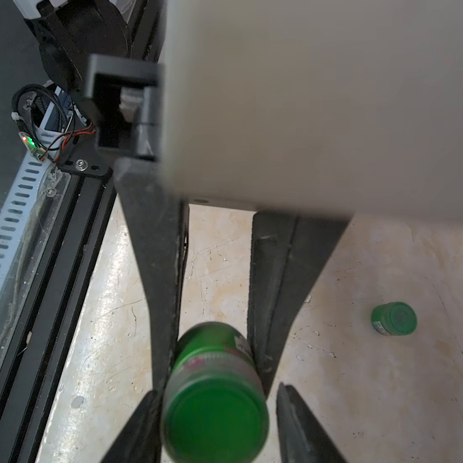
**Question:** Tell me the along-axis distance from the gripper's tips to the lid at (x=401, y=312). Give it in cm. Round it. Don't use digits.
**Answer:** Eighteen centimetres.

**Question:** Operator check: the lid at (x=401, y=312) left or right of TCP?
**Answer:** Right.

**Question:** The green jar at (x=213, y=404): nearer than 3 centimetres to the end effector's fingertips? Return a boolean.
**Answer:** True

